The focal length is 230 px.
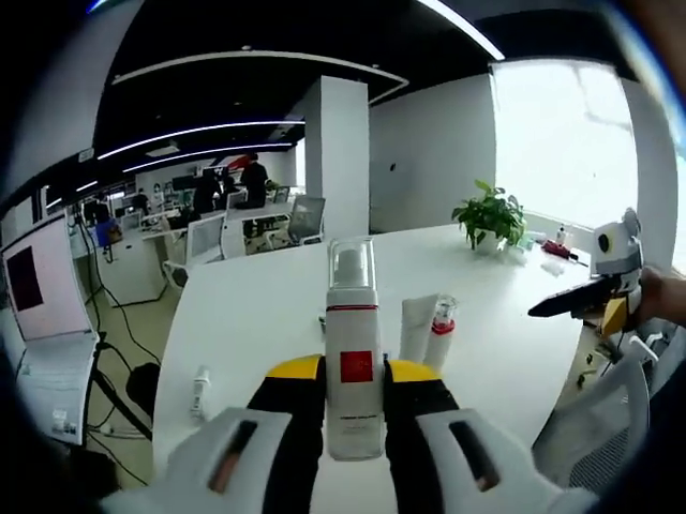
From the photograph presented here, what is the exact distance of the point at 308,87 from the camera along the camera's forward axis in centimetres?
267.7

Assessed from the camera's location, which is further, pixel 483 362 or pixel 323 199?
pixel 323 199

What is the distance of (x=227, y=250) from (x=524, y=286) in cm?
238.1

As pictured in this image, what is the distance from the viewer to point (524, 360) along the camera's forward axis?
13.47 inches

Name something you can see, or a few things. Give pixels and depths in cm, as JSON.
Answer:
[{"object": "pump bottle", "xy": [353, 364], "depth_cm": 9.8}]

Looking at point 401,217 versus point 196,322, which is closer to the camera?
point 196,322

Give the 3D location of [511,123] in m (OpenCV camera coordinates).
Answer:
(1.801, -1.459, 1.650)

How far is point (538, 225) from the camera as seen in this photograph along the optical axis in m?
1.670

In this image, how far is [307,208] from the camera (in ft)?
7.488

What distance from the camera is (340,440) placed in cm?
8.4

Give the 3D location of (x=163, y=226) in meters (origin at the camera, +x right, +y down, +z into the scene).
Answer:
(-1.998, -0.331, 1.840)

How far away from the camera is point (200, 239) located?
4.785 ft

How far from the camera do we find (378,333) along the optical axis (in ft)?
0.345

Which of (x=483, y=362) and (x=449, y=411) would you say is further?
(x=483, y=362)

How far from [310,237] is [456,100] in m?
2.528

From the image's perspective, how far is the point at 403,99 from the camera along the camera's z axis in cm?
285.1

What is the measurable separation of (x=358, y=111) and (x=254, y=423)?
3.326 m

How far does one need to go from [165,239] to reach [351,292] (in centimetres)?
274.8
